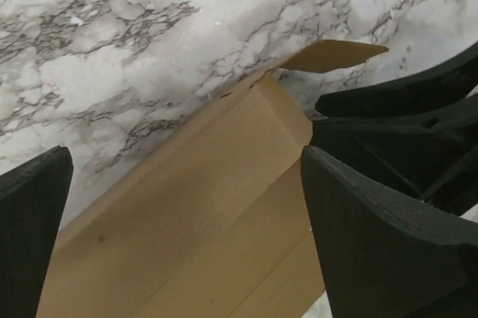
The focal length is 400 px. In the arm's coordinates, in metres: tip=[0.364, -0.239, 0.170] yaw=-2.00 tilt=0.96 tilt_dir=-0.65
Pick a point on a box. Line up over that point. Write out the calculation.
Box: pixel (187, 247)
Spot straight below the gripper: (131, 141)
Error right in the image ≈ 0.017 m
Error up in the image ≈ -0.052 m
Image right, in the arm's axes = (cos(yaw), sin(yaw)) = (cos(-2.00), sin(-2.00)) = (-0.416, -0.909)
Image up, in the arm's axes = (-sin(yaw), cos(yaw)) = (0.909, -0.416)
Move = error right × image right + error up × image up = 0.017 × (-0.416, -0.909) + (-0.052) × (0.909, -0.416) = (-0.054, 0.006) m
New position = tip + move = (0.364, -0.239) + (-0.054, 0.006) = (0.310, -0.233) m
Distance to move = √((-0.054)² + 0.006²) = 0.054 m
Lined up to begin with (within 0.02 m)? 0.054 ≥ 0.02, so no
